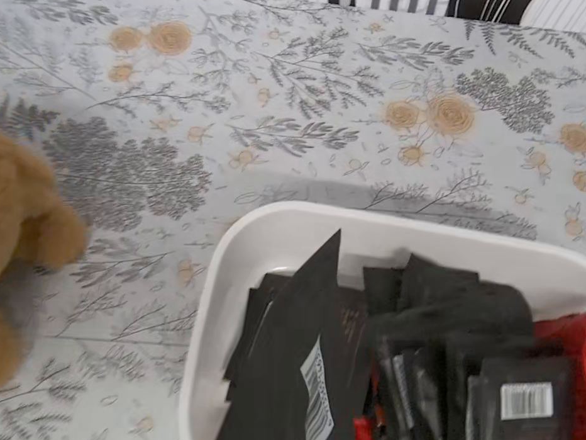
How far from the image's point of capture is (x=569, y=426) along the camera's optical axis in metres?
0.238

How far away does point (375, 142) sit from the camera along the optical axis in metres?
0.370

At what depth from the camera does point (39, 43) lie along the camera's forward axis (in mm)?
393

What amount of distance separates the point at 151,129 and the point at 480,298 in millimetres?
278

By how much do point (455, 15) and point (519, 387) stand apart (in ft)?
1.157

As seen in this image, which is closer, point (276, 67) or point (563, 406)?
point (563, 406)

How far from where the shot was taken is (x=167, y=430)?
25.8 centimetres

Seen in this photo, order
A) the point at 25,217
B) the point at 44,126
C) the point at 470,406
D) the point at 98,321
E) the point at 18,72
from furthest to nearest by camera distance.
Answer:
the point at 18,72 > the point at 44,126 > the point at 98,321 > the point at 25,217 > the point at 470,406

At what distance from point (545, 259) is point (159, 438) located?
10.17 inches

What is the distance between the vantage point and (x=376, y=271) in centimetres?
26.8

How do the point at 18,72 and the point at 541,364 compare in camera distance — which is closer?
the point at 541,364

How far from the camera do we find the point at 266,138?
36.4 cm

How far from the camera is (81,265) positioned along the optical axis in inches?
11.86

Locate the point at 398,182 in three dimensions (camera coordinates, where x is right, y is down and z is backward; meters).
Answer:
(0.083, -0.026, -0.354)

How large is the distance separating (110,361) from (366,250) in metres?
0.186

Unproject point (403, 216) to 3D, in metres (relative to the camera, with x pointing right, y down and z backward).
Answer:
(0.085, -0.001, -0.341)

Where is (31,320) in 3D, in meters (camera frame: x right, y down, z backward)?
(-0.185, 0.067, -0.280)

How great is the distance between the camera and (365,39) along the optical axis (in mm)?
421

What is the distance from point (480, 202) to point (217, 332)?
0.760 ft

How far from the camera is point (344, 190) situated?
34.7 cm

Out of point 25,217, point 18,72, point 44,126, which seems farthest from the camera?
point 18,72

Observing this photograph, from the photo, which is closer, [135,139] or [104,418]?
[104,418]

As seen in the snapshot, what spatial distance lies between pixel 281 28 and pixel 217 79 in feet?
0.274
